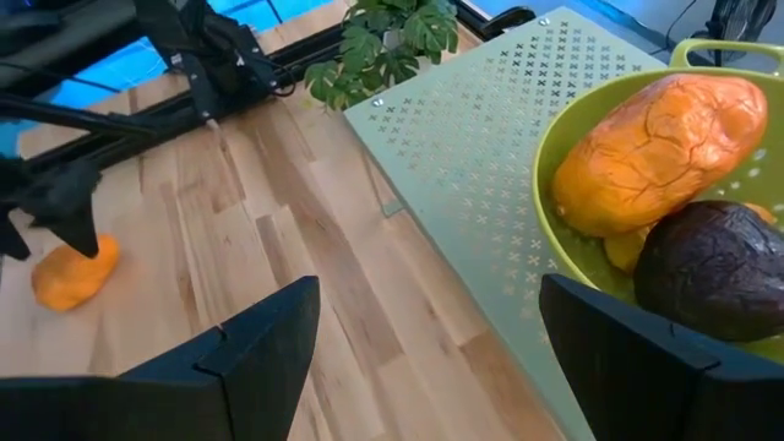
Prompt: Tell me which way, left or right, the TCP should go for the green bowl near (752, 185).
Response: Aligning the TCP with the green bowl near (752, 185) requires a shift to the right.

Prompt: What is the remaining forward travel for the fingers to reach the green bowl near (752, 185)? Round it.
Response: The fingertips would draw level with the green bowl near (752, 185) after a forward move of 10 cm.

